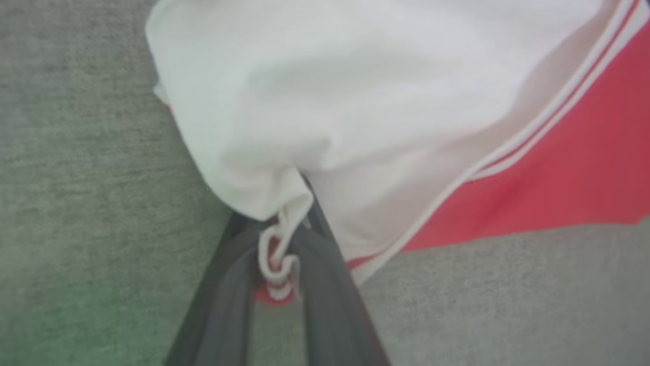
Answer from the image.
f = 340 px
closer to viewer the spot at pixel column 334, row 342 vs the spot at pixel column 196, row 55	the spot at pixel column 334, row 342
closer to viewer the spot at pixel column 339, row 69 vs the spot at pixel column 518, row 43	the spot at pixel column 339, row 69
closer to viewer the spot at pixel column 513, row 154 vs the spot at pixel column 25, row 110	the spot at pixel column 25, row 110
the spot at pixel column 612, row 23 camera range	12.7 cm
